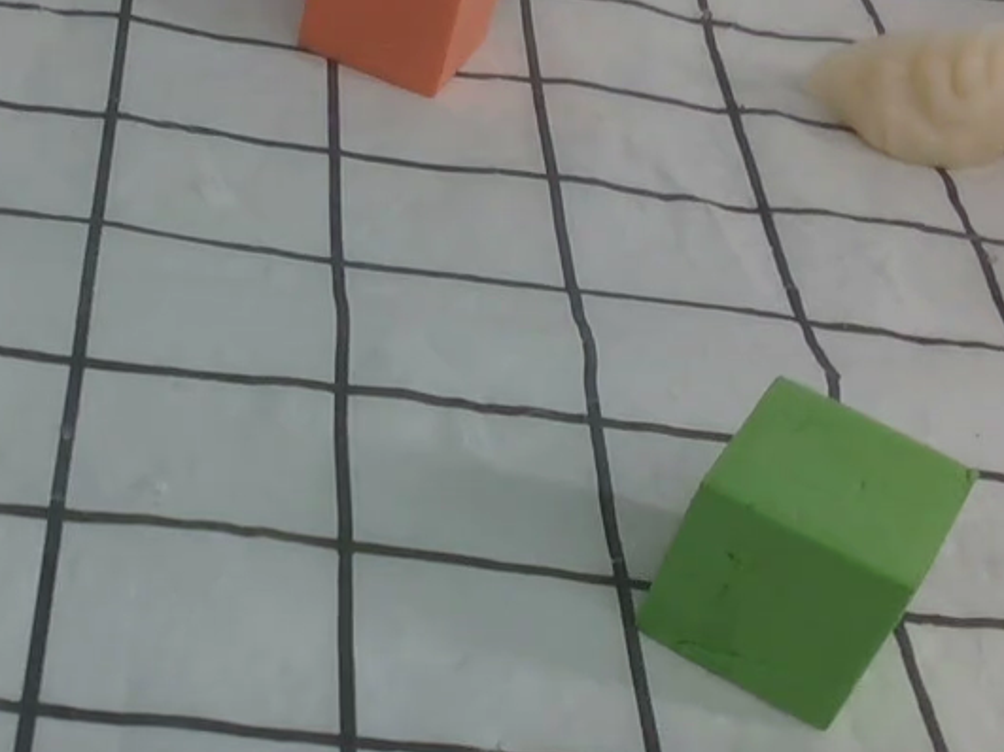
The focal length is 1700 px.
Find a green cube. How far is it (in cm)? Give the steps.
Location: (827, 497)
Endpoints: (731, 680), (872, 419)
Size in pixels = √((872 - 731)² + (680 - 419)²) = 297 px
Physical size ≈ 4.6 cm
Distance from the camera = focal length × physical size / size in pixels = 1700 × 4.6 / 297 = 26.3 cm
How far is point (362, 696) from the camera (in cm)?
25.9
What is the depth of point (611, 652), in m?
0.274
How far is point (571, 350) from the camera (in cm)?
32.7
